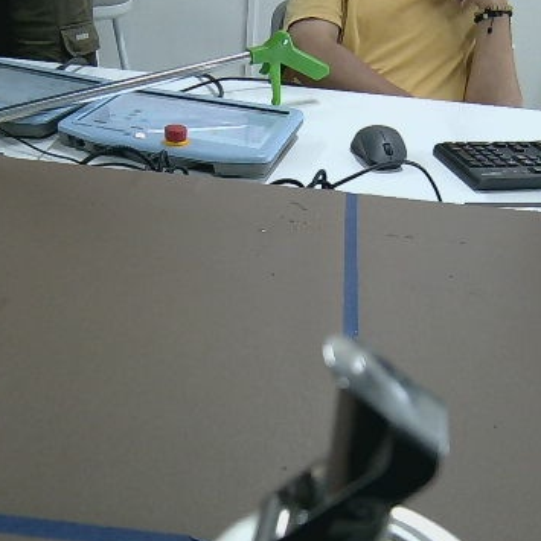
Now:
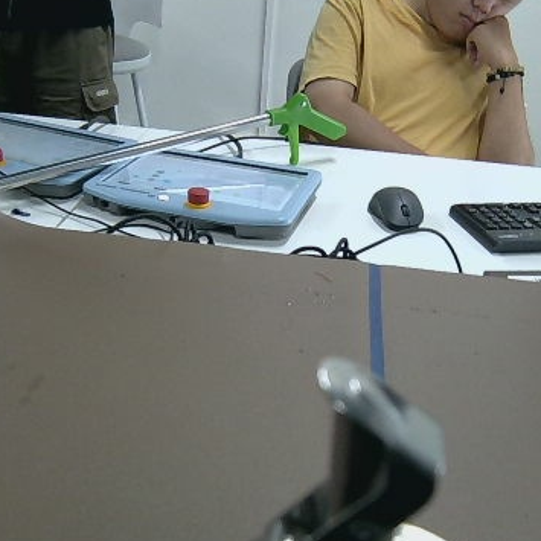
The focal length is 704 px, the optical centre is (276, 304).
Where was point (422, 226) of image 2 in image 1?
[405, 162]
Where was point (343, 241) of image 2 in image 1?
[321, 173]
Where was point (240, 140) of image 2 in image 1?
[220, 81]
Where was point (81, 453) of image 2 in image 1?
[45, 370]
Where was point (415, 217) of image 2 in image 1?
[398, 155]
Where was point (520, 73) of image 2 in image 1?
[508, 13]
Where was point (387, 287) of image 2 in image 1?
[364, 214]
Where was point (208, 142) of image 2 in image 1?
[186, 82]
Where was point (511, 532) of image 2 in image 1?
[479, 442]
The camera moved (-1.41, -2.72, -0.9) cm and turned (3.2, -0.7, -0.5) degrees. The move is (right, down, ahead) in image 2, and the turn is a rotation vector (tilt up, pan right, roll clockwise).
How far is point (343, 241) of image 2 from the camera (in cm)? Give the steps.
Same point in image 1: (321, 173)
Lens distortion: small
Corrected for the turn = (321, 173) rotated by (-3.2, 0.7, 0.5) degrees = (330, 214)
Parallax in y = 214 - 241 = -27 px
Pixels from centre = 214 - 304 = -90 px
Depth = (focal length × move down - pixels from centre × move ahead) / parallax = (704 × (-2.72) - (-90) × (-0.9)) / (-27) = (-1914.88 - 81) / (-27) = -1995.88 / (-27) = 73.9 cm
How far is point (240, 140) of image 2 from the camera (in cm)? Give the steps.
Same point in image 1: (220, 81)
Lens distortion: small
Corrected for the turn = (220, 81) rotated by (-3.2, 0.7, 0.5) degrees = (231, 123)
Parallax in y = 123 - 140 = -17 px
Pixels from centre = 123 - 304 = -181 px
Depth = (focal length × move down - pixels from centre × move ahead) / parallax = (704 × (-2.72) - (-181) × (-0.9)) / (-17) = (-1914.88 - 162.9) / (-17) = -2077.78 / (-17) = 122.2 cm
